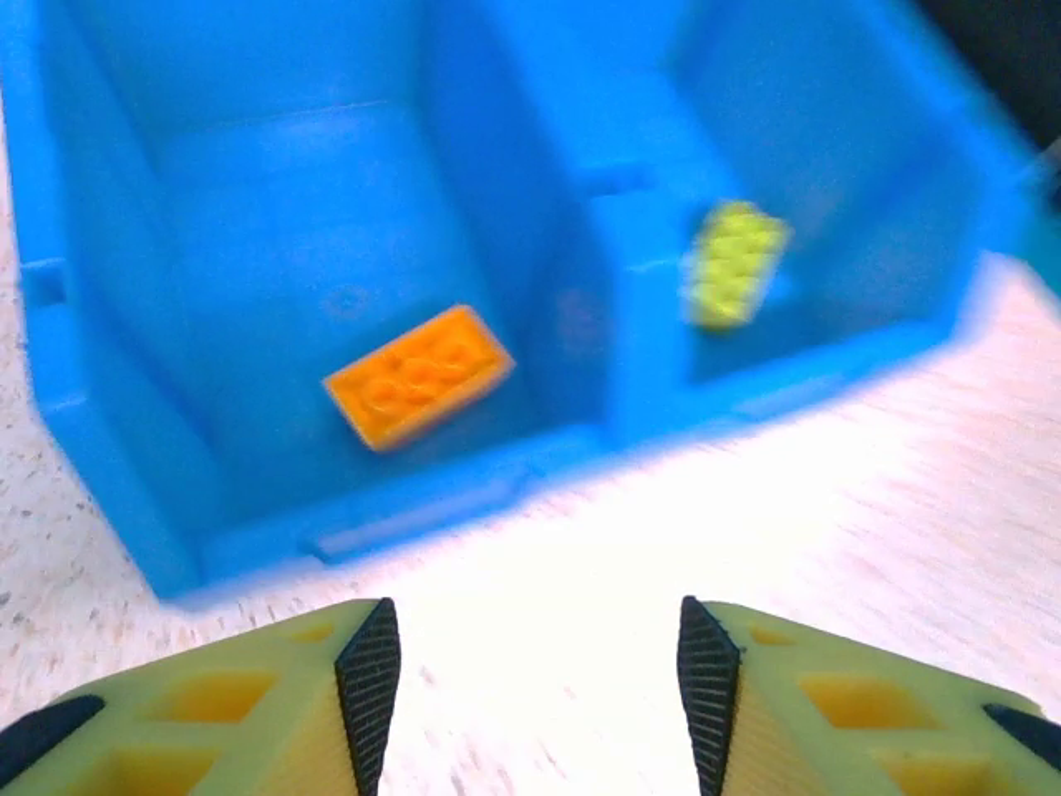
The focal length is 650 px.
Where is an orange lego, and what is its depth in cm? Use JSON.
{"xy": [448, 364], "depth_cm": 25.1}
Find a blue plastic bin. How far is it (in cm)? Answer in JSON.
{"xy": [259, 186], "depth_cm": 29.6}
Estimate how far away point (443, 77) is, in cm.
27.7
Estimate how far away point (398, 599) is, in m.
0.236
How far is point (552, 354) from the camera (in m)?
0.234
